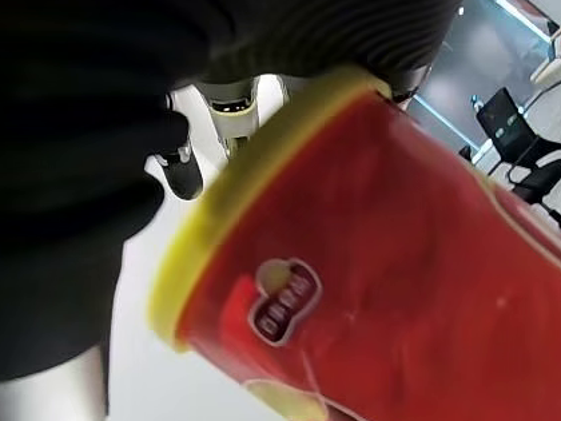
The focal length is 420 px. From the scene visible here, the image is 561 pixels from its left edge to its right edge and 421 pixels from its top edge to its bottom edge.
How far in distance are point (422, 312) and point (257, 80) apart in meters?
0.076

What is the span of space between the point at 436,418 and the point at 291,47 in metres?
0.066

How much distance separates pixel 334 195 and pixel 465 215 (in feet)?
0.076

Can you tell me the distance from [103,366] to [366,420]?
0.148ft

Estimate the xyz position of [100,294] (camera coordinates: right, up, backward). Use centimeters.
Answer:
(-2.7, -1.3, -6.4)

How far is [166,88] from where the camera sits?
2.50 inches

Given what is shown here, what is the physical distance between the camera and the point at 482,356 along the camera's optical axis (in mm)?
61

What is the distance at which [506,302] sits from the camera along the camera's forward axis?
6.4cm

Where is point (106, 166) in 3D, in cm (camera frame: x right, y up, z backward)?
(-2.3, 0.6, -5.8)

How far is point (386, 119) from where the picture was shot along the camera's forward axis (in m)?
0.072

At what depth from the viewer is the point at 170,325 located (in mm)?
77

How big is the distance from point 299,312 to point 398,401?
2.1 cm

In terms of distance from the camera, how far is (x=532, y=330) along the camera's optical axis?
2.42 inches

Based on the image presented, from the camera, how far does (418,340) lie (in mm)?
63

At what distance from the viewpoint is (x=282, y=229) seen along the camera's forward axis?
6.8cm

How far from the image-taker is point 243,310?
0.231 feet

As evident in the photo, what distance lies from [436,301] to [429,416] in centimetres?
1.8

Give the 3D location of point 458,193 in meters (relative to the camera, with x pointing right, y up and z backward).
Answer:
(0.031, 0.003, -0.073)
